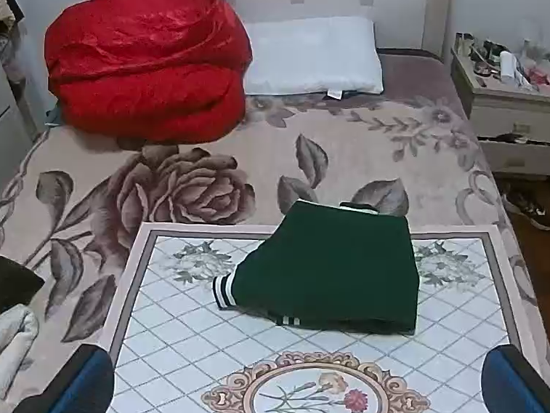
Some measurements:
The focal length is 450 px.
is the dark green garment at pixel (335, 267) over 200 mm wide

yes

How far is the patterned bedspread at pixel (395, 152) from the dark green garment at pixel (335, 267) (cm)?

47.9

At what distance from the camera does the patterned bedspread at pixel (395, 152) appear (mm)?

1201

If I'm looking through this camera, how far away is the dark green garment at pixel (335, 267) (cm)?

86.3

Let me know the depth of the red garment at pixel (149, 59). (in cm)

111.4

